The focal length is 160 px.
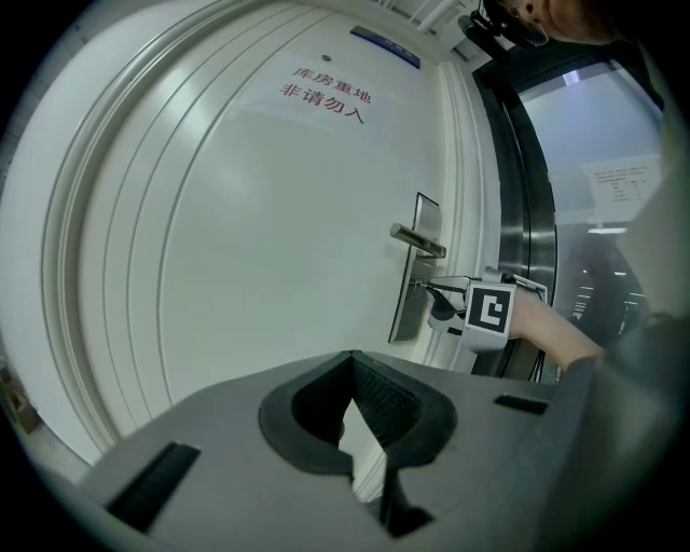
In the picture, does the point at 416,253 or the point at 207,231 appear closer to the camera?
the point at 207,231

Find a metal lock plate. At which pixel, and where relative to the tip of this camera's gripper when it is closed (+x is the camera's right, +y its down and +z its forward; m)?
(408,284), offset (0.117, -0.034, 0.213)

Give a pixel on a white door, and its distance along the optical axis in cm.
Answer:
[237,238], 21.5 cm

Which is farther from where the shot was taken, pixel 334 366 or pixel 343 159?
pixel 343 159

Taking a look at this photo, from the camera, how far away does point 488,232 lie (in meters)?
0.40

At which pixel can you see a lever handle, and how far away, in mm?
(417, 240), 252 mm

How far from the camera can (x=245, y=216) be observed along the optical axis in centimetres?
21.6

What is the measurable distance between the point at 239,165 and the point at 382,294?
1.110 ft

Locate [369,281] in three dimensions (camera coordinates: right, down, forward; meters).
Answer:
(0.040, 0.013, 0.297)

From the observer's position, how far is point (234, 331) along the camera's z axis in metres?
0.22

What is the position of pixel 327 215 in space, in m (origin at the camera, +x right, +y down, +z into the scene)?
(-0.034, -0.100, 0.261)

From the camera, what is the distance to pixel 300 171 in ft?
0.78

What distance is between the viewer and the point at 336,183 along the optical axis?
26.2 cm

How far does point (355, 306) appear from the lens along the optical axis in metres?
0.29

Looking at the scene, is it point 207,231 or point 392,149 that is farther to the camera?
point 392,149

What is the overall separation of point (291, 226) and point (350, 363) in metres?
0.22

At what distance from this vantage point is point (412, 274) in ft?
1.06

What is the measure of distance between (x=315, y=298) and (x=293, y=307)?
3.8 cm

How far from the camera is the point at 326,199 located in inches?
10.16

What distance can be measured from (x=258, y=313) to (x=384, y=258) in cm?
24.1

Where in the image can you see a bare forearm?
(555,334)
